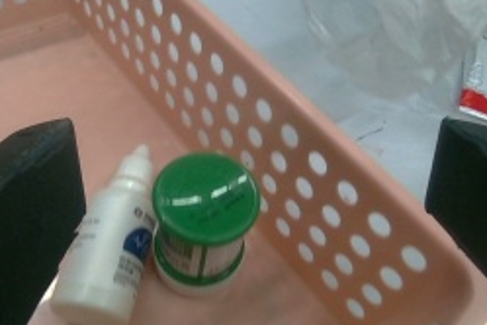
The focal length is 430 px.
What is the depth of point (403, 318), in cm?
14.8
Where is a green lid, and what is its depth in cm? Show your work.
Position in the image: (204, 218)
Opposite edges: (153, 199), (259, 199)
Apparent span = 259 − 153 = 106 px
True span ≈ 3.8 cm
Depth = focal length × true span ÷ apparent span = 430 × 3.8 ÷ 106 = 15.4 cm
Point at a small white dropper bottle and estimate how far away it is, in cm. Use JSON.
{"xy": [106, 245], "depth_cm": 16.3}
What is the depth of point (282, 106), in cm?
15.5
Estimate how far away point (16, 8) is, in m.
0.255
